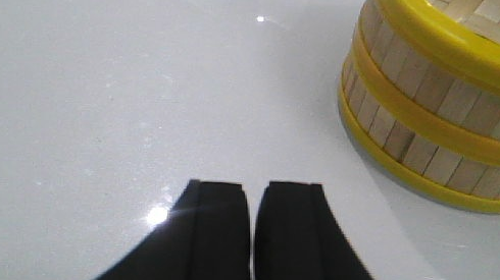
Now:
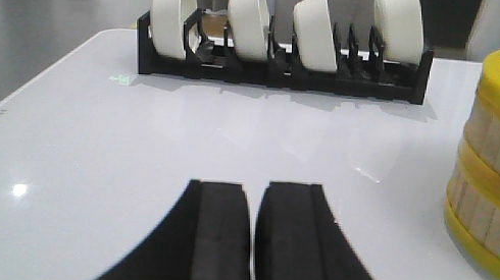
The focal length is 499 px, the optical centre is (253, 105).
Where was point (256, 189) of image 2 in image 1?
[153, 86]
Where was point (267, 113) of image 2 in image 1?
out of view
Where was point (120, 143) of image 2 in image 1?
out of view
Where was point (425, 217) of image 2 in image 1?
[320, 100]
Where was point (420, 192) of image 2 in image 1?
[318, 71]
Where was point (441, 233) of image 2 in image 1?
[333, 118]
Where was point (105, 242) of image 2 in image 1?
out of view
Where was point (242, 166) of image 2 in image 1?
[137, 56]
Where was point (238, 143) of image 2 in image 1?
[132, 24]
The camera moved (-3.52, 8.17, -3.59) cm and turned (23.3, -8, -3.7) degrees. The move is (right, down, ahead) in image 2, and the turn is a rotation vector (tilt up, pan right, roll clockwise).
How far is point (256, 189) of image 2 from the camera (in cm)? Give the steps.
Same point in image 1: (153, 86)
Lens distortion: small
Without the rotation = (153, 86) rotated by (-23.3, 8, 3.7) degrees = (215, 292)
Parallax in y = 292 - 189 = 103 px
Pixels from centre = 292 - 105 = 187 px
Depth = (focal length · move down - pixels from centre · move ahead) / parallax = (499 · 8.17 - 187 · (-3.59)) / 103 = (4076.83 - (-671.33)) / 103 = 4748.16 / 103 = 46.1 cm
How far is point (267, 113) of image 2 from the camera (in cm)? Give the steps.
Same point in image 1: out of view, so can't triangulate
Depth by eye ≈ 63.0 cm
